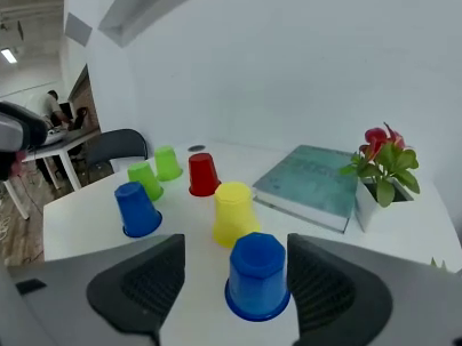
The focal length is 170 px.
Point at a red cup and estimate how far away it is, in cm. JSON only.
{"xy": [202, 175], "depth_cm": 34.1}
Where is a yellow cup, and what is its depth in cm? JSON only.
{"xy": [236, 219], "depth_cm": 21.9}
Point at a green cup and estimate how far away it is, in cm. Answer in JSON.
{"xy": [140, 173], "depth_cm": 32.5}
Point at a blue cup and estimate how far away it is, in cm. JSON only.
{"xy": [140, 216], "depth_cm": 24.9}
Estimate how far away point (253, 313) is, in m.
0.134
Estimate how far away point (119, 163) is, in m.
1.176
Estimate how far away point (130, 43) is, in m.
0.861
